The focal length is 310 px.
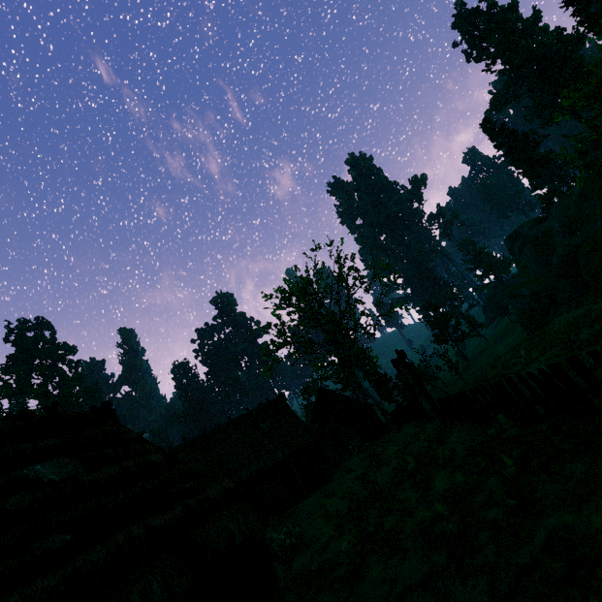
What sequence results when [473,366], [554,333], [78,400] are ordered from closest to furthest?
1. [554,333]
2. [473,366]
3. [78,400]

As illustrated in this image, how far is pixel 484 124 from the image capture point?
47.8 m

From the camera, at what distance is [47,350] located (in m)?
65.6

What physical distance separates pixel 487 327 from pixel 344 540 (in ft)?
246

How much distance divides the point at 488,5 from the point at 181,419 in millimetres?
105946

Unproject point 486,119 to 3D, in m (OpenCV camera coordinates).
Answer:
(28.10, -27.43, 47.17)

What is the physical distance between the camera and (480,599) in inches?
214

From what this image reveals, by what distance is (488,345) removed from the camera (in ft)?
155

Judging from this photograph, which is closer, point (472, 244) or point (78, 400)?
point (472, 244)

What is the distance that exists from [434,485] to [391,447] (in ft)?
22.2

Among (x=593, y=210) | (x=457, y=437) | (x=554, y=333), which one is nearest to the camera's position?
(x=457, y=437)

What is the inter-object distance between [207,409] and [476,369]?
6363 centimetres

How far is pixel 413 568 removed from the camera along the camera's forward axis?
7.40m

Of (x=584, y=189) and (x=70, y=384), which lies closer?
(x=584, y=189)

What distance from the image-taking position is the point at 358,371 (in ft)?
83.3

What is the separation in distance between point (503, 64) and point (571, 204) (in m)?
35.6

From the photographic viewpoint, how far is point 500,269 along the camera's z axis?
6480 cm

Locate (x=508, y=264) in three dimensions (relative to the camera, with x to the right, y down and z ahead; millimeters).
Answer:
(42337, -7454, 63396)

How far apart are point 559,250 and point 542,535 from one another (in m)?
33.5

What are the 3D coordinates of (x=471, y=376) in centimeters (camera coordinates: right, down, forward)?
(2090, 928, 3799)

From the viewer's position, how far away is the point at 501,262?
6486 centimetres

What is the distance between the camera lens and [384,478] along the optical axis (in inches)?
551

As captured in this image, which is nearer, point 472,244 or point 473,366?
point 473,366
